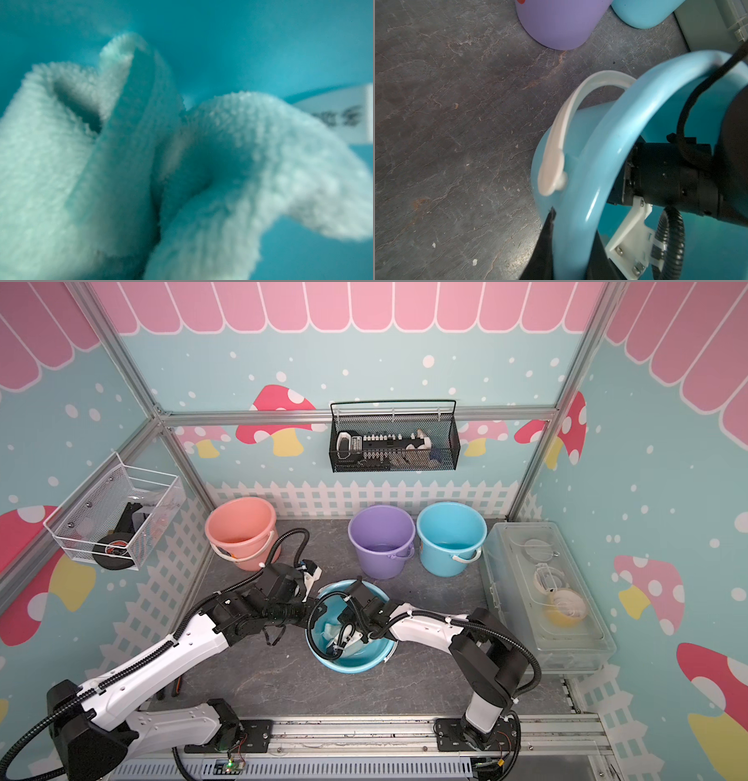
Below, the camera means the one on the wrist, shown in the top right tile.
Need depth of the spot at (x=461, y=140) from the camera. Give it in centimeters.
25.4cm.
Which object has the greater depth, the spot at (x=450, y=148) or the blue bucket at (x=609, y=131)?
The spot at (x=450, y=148).
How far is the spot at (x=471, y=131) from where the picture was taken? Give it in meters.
0.259m.
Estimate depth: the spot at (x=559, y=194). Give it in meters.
0.078m.
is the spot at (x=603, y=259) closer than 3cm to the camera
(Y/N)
N.
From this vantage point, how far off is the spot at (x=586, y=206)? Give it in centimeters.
6.1cm.
